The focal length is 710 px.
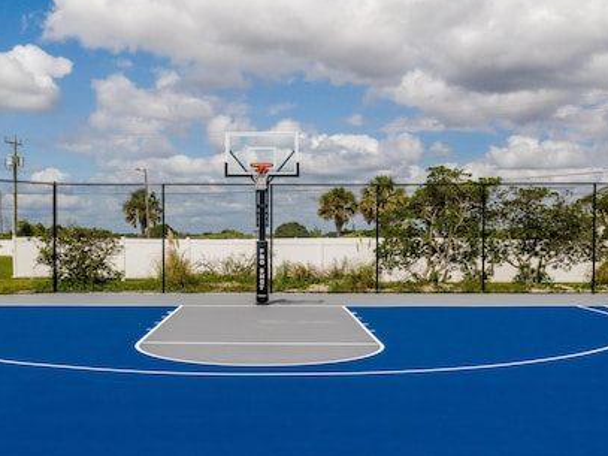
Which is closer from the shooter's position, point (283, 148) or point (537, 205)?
point (283, 148)

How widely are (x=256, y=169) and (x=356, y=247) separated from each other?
7.52 m

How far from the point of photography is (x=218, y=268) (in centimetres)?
2206

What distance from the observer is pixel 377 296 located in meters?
19.3

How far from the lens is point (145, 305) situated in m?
16.8

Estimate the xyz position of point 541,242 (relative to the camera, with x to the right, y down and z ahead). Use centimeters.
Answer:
(711, 46, 2174)

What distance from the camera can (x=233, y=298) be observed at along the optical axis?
1839 centimetres

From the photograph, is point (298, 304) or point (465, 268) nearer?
point (298, 304)

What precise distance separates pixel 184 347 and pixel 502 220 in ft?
44.2

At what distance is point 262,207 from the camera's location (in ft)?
52.8

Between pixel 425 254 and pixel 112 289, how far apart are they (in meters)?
9.36

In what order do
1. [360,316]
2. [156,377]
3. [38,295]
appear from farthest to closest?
[38,295]
[360,316]
[156,377]

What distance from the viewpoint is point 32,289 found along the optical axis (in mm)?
20283

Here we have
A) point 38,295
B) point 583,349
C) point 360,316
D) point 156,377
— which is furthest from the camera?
point 38,295

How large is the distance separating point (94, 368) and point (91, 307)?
25.2 ft

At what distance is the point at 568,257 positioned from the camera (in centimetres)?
2194

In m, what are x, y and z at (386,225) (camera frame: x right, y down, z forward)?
(2.48, -0.08, 21.67)

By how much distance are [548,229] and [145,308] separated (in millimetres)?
12436

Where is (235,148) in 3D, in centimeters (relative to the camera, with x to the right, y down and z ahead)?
(-171, -196, 1748)

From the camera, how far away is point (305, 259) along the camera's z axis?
78.2 feet

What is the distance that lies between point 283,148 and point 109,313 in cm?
577

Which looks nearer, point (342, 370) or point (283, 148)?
point (342, 370)

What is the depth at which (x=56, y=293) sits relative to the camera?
19.4m
